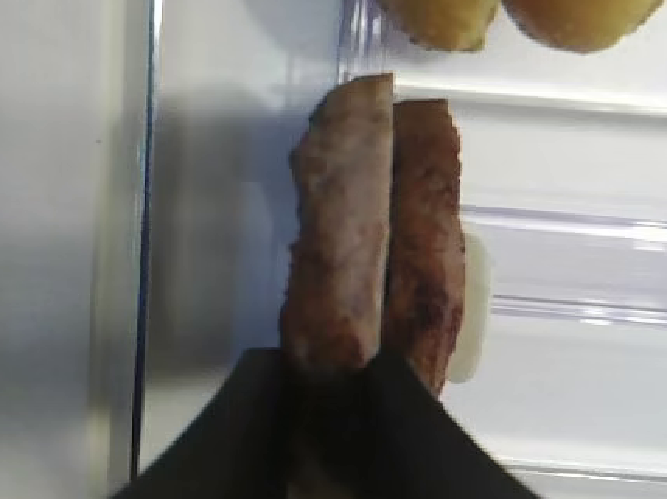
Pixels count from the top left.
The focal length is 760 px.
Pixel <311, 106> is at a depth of 24 cm.
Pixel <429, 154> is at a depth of 13 cm.
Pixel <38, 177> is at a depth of 24 cm.
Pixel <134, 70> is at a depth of 23 cm.
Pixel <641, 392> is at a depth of 26 cm.
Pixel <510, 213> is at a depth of 25 cm.
